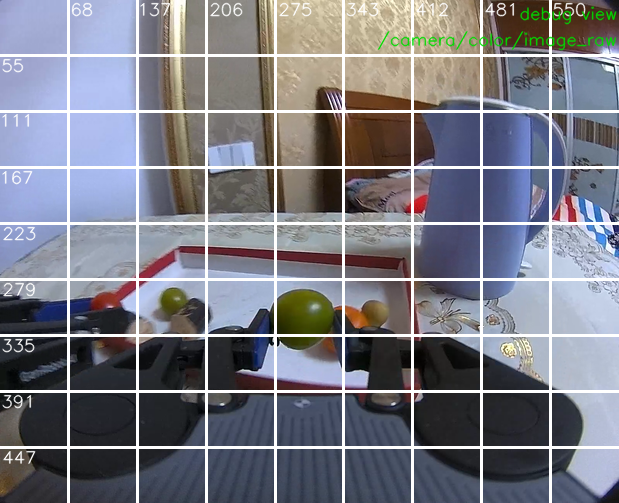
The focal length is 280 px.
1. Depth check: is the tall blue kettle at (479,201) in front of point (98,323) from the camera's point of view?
No.
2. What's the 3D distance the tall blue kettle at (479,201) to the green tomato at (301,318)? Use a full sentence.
The distance of the tall blue kettle at (479,201) from the green tomato at (301,318) is about 0.262 m.
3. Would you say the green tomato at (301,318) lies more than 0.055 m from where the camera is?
Yes.
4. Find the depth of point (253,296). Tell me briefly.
Point (253,296) has a depth from the camera of 0.340 m.
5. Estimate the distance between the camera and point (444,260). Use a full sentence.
From where the picture was taken, point (444,260) is about 0.325 m away.
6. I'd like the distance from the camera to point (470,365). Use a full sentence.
From the viewpoint of this photo, point (470,365) is 0.068 m away.
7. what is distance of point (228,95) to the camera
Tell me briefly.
Looking through the camera, point (228,95) is about 0.897 m away.
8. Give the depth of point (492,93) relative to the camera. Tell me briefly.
Looking through the camera, point (492,93) is about 2.059 m away.
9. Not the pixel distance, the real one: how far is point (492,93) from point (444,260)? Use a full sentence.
The actual distance between point (492,93) and point (444,260) is close to 2.843 m.
